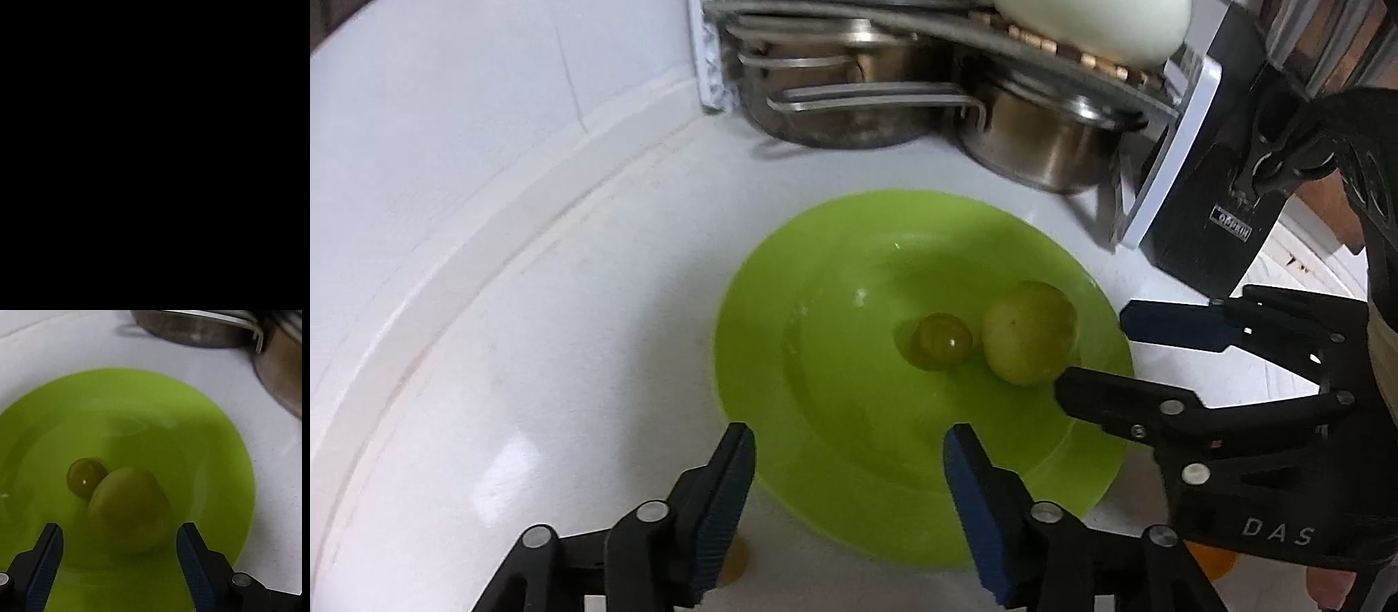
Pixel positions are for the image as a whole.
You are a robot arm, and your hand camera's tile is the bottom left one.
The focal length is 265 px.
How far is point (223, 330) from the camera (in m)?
0.257
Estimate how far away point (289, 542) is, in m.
0.156
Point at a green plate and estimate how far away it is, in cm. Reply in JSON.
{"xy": [202, 437], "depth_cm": 19.6}
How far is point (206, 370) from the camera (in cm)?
26.3
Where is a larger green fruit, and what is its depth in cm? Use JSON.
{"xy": [128, 508], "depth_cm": 13.8}
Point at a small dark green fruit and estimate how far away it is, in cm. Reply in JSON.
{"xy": [85, 476], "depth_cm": 17.9}
